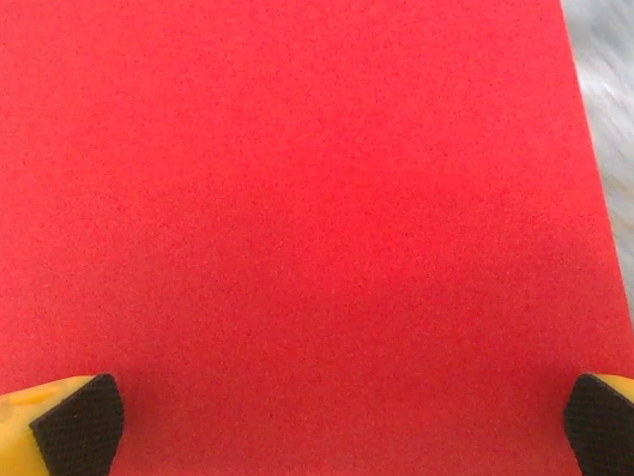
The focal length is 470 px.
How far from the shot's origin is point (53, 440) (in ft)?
0.25

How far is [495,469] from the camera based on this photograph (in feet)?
0.30

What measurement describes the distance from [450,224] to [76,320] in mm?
79

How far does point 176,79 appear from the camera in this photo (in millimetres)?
95

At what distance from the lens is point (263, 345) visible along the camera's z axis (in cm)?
9.6

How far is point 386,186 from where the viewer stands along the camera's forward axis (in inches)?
3.62

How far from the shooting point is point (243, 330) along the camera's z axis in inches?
3.79

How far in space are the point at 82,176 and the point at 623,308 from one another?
11.1 cm

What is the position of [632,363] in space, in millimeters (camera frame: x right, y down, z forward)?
(62, 25, 89)

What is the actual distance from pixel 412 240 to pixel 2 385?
3.56 inches

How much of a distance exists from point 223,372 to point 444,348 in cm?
4.5

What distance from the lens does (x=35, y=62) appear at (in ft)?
0.32

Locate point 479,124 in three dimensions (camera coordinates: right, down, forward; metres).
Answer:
(0.032, -0.022, 0.090)

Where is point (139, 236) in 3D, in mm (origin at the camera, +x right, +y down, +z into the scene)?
(-36, 0, 97)

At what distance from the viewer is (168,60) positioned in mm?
95

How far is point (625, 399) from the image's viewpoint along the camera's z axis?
0.246 ft

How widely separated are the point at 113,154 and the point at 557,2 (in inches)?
3.66

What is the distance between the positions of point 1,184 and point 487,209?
9.9 cm
